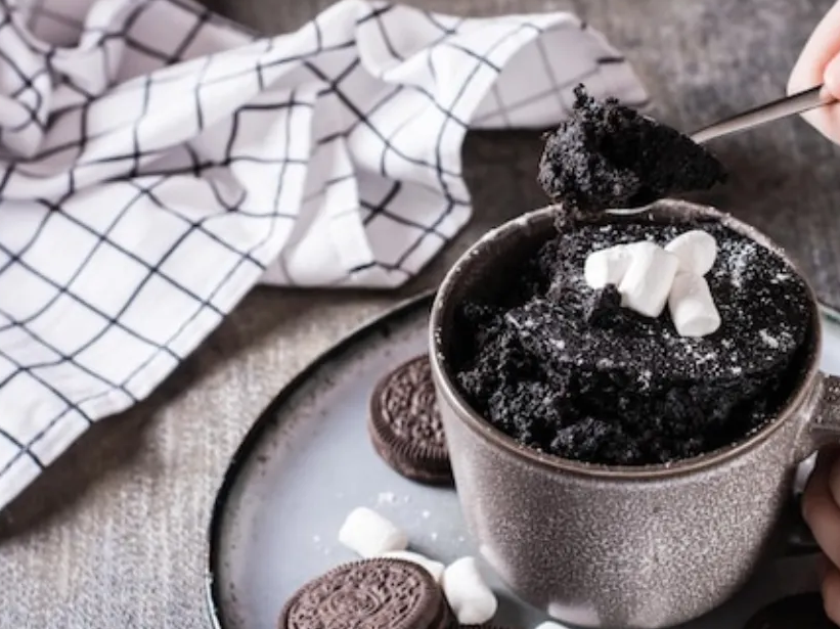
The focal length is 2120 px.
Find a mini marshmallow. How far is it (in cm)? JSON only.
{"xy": [648, 278], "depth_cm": 51.1}
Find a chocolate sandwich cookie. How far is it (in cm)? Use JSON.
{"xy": [361, 621], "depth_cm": 53.2}
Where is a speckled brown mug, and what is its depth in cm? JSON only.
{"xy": [658, 505], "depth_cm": 50.3}
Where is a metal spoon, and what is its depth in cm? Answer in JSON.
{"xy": [804, 102], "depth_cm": 58.8}
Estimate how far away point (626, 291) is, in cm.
51.4
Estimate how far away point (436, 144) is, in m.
0.700
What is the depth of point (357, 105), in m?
0.728
